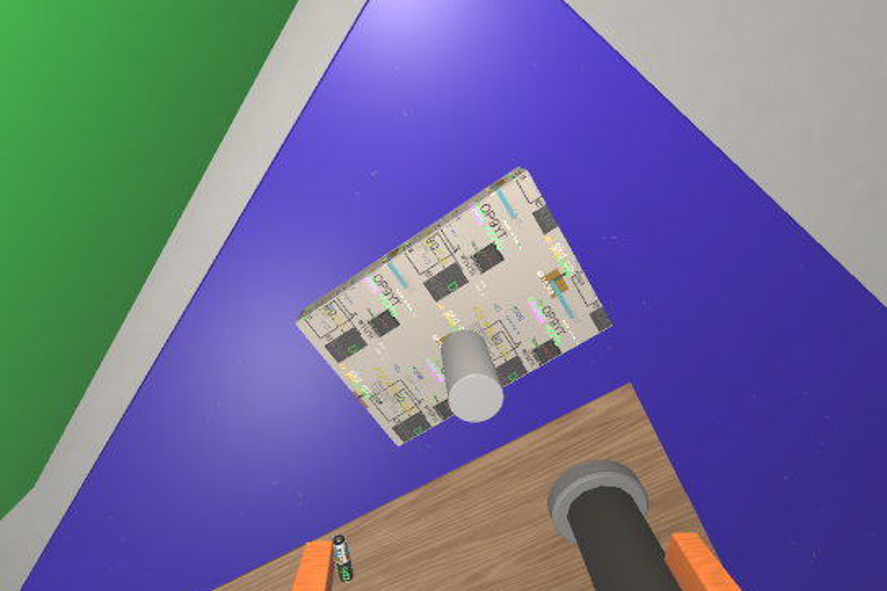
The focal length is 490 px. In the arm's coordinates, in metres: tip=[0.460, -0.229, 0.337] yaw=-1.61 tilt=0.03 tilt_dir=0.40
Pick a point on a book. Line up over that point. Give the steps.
Book: pixel (448, 289)
Going straight down, the gripper lands at: (442, 279)
Gap right in the picture ≈ 0.004 m
Gap up in the picture ≈ -0.008 m
Picture right, in the arm's axes = (cos(yaw), sin(yaw)) = (cos(-1.61), sin(-1.61)) = (-0.039, -0.999)
Picture up, in the arm's axes = (-sin(yaw), cos(yaw)) = (0.999, -0.039)
Move = gap right * picture right + gap up * picture up = 0.004 * (-0.039, -0.999) + (-0.008) * (0.999, -0.039) = (-0.008, -0.004) m
Target = tip + move = (0.460, -0.229) + (-0.008, -0.004) = (0.452, -0.233) m
Distance to move = sqrt((-0.008)^2 + (-0.004)^2) = 0.009 m
Lined up before moving (within 0.02 m)? 0.009 < 0.02, so yes
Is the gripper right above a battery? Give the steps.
Battery: pixel (342, 559)
Going straight down, the gripper lands at: (442, 279)
Gap right in the picture ≈ -0.090 m
Gap up in the picture ≈ -0.289 m
Picture right, in the arm's axes = (cos(yaw), sin(yaw)) = (cos(-1.61), sin(-1.61)) = (-0.039, -0.999)
Picture up, in the arm's axes = (-sin(yaw), cos(yaw)) = (0.999, -0.039)
Move = gap right * picture right + gap up * picture up = -0.090 * (-0.039, -0.999) + (-0.289) * (0.999, -0.039) = (-0.285, 0.101) m
Target = tip + move = (0.460, -0.229) + (-0.285, 0.101) = (0.175, -0.128) m
Distance to move = sqrt((-0.285)^2 + 0.101^2) = 0.302 m
Lined up (within 0.02 m)? 0.302 >= 0.02, so no
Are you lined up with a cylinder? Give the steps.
Cylinder: pixel (471, 377)
Going straight down, the gripper lands at: (442, 279)
Gap right in the picture ≈ 0.015 m
Gap up in the picture ≈ -0.041 m
Picture right, in the arm's axes = (cos(yaw), sin(yaw)) = (cos(-1.61), sin(-1.61)) = (-0.039, -0.999)
Picture up, in the arm's axes = (-sin(yaw), cos(yaw)) = (0.999, -0.039)
Move = gap right * picture right + gap up * picture up = 0.015 * (-0.039, -0.999) + (-0.041) * (0.999, -0.039) = (-0.042, -0.013) m
Target = tip + move = (0.460, -0.229) + (-0.042, -0.013) = (0.418, -0.242) m
Distance to move = sqrt((-0.042)^2 + (-0.013)^2) = 0.044 m
Lined up (within 0.02 m)? 0.044 >= 0.02, so no
